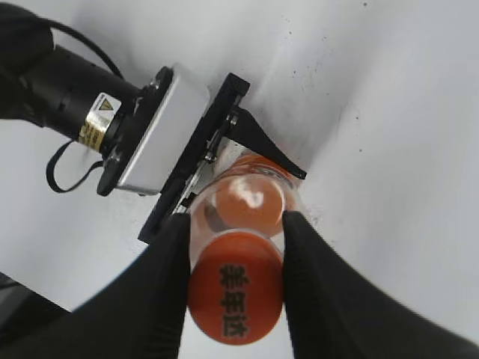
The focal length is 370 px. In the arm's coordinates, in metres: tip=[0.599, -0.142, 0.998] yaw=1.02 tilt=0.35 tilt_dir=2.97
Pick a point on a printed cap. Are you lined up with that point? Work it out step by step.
Printed cap: pixel (236, 295)
Going straight down, the gripper lands at: (237, 242)
Gap right in the picture ≈ 0.001 m
Gap up in the picture ≈ -0.010 m
Picture right, in the arm's axes = (cos(yaw), sin(yaw)) = (cos(1.02), sin(1.02)) = (0.523, 0.852)
Picture up, in the arm's axes = (-sin(yaw), cos(yaw)) = (-0.852, 0.523)
Move = gap right × picture right + gap up × picture up = 0.001 × (0.523, 0.852) + (-0.010) × (-0.852, 0.523) = (0.009, -0.004) m
Target = tip + move = (0.599, -0.142) + (0.009, -0.004) = (0.608, -0.146) m
Length of the move = √(0.009² + (-0.004)²) = 0.010 m
Lined up (within 0.02 m)? 0.010 < 0.02, so yes
